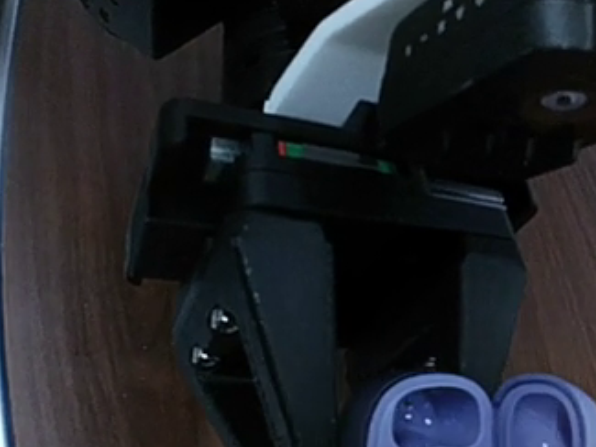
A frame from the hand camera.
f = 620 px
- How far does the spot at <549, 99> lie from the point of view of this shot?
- That's 8.8 centimetres.
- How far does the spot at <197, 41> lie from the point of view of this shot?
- That's 41.9 centimetres.
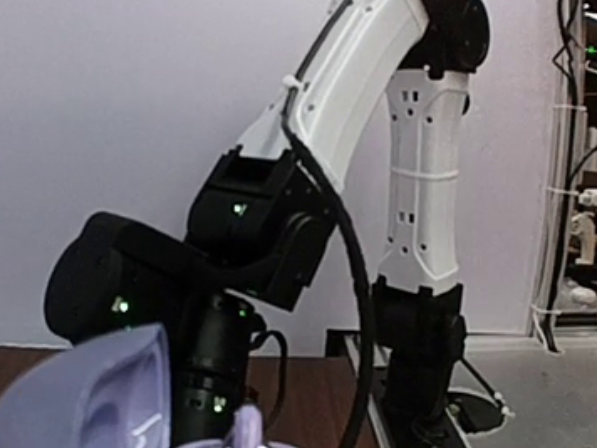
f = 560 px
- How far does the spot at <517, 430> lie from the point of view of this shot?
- That's 52.8 centimetres.
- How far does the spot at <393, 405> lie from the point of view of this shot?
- That's 54.4 centimetres.
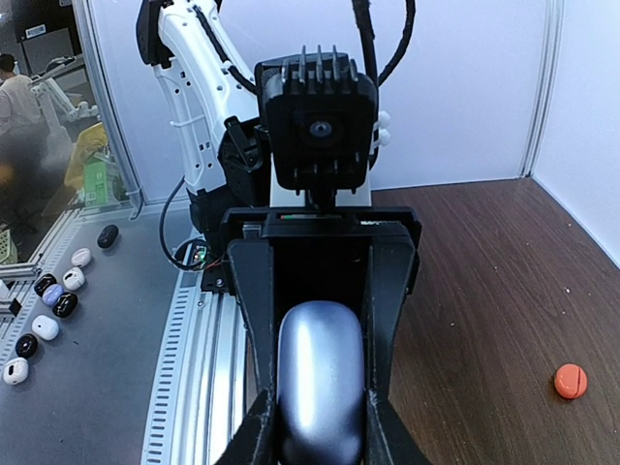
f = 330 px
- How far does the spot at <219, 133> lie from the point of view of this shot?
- That's 27.7 centimetres.
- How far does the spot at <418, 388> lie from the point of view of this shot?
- That's 35.4 centimetres.
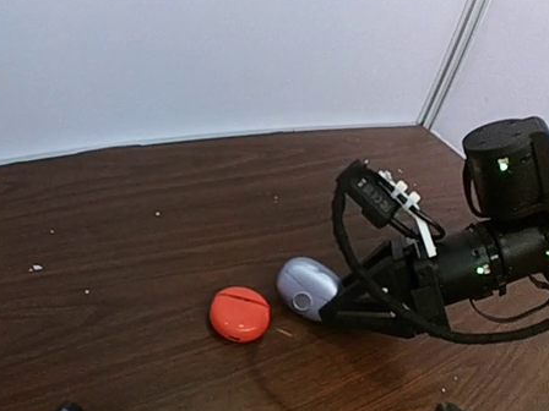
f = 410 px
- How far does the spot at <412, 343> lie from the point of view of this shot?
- That's 36.5 centimetres.
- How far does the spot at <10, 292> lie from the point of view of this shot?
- That's 29.3 centimetres.
